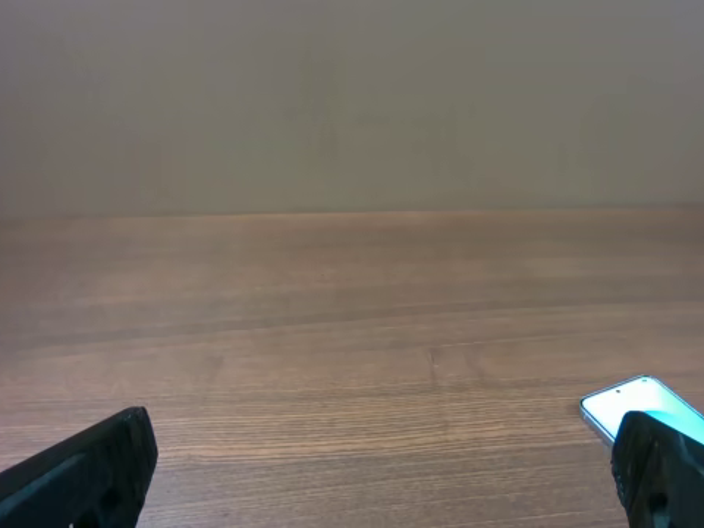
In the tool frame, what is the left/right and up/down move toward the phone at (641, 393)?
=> Right by 7 inches / down by 6 inches.
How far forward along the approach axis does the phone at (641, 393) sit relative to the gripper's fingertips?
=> 7 inches.
